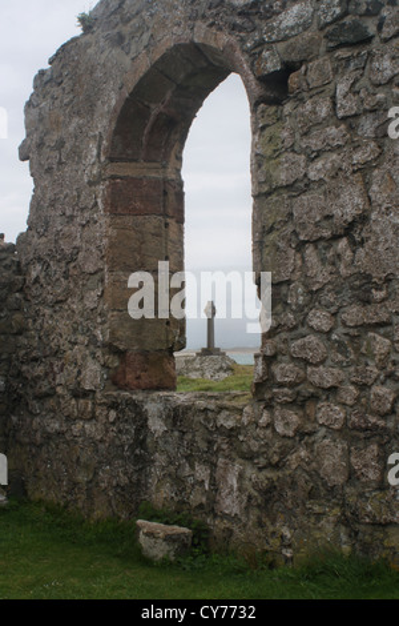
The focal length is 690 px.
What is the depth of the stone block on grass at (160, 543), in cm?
405.9
